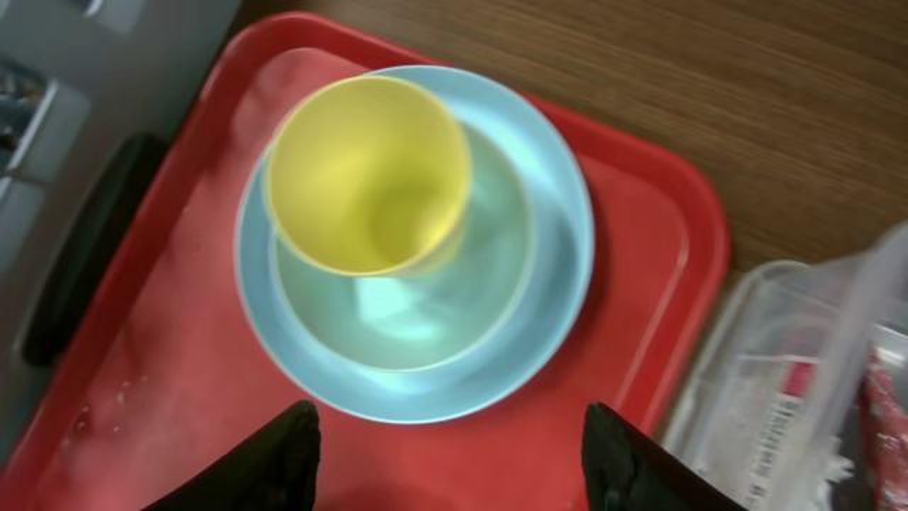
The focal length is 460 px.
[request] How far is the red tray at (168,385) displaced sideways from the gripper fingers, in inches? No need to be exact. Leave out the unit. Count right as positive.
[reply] -6
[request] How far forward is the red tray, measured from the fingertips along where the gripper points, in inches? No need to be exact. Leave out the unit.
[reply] 5
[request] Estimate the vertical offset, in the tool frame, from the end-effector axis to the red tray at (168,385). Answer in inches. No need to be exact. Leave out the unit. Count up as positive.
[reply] -4
